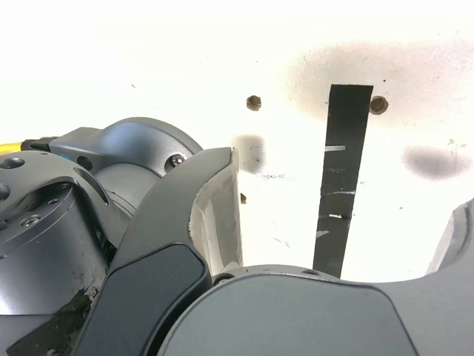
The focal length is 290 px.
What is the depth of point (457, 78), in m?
0.132
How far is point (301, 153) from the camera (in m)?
0.173
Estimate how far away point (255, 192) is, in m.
0.197
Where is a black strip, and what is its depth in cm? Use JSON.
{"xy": [349, 100], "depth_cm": 15.1}
